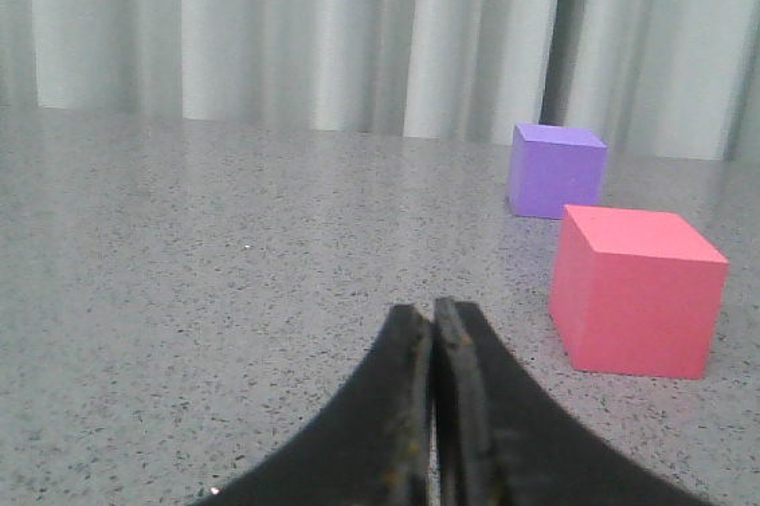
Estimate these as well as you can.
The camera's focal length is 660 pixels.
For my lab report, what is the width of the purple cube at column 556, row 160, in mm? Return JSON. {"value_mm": 71}
